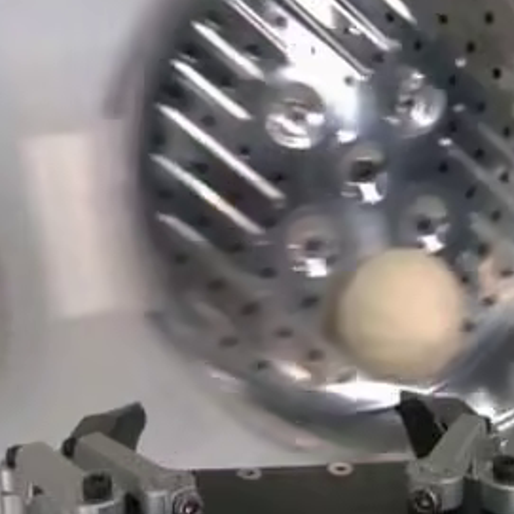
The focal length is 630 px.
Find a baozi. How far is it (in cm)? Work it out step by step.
Location: (397, 312)
Edges: (359, 265), (445, 366)
Apparent span = √((445 - 359)² + (366 - 265)²) = 133 px
Actual span ≈ 7.5 cm
Depth = focal length × actual span / apparent span = 630 × 7.5 / 133 = 35.5 cm
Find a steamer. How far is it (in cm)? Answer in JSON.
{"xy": [387, 80], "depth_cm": 36.7}
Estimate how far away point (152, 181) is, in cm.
33.6
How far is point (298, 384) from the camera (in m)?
0.375
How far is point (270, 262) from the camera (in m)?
0.362
